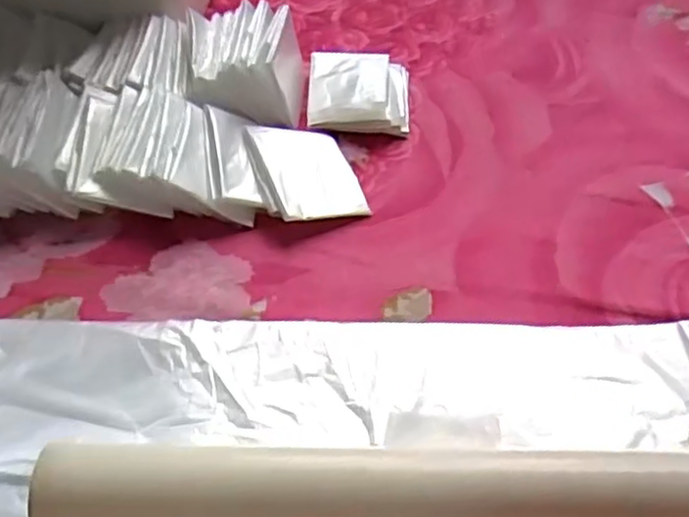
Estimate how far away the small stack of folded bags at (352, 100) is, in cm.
54.0
